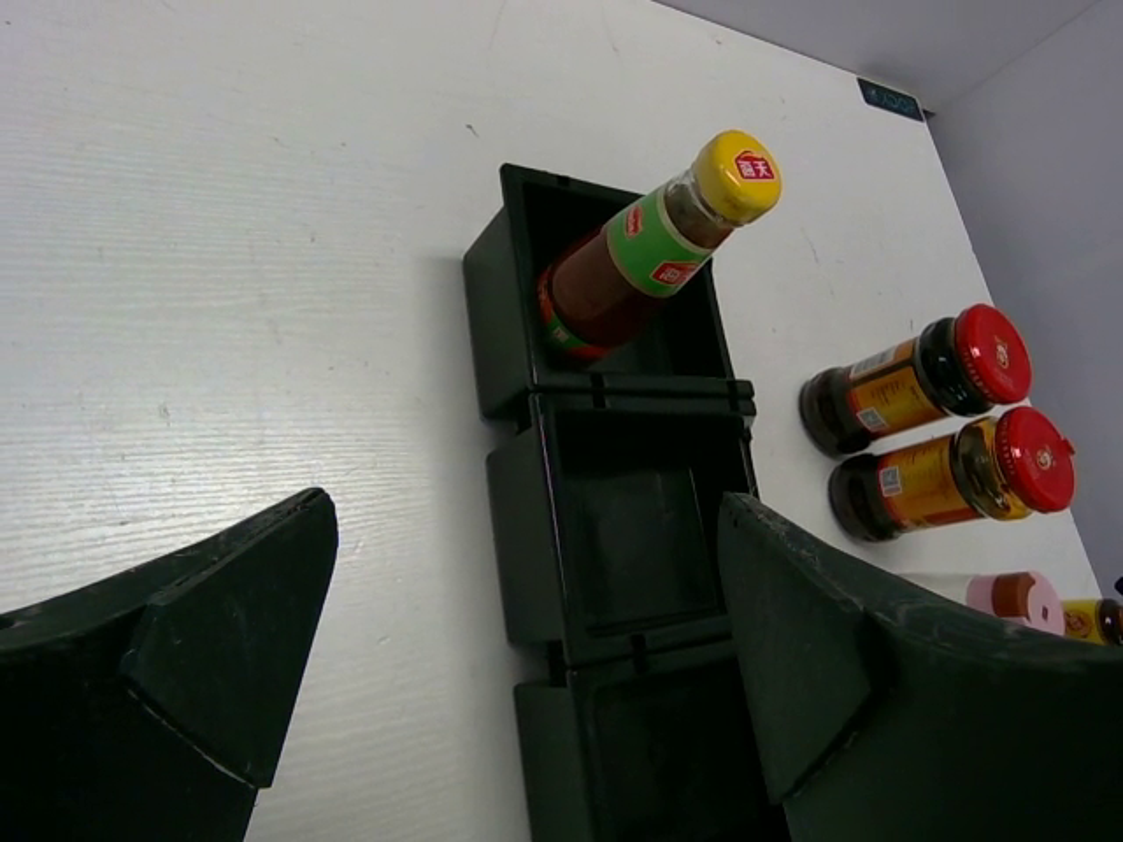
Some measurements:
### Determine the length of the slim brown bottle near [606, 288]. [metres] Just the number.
0.125

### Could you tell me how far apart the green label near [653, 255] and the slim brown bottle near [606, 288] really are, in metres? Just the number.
0.029

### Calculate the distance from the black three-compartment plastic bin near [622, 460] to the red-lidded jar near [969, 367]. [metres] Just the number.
0.215

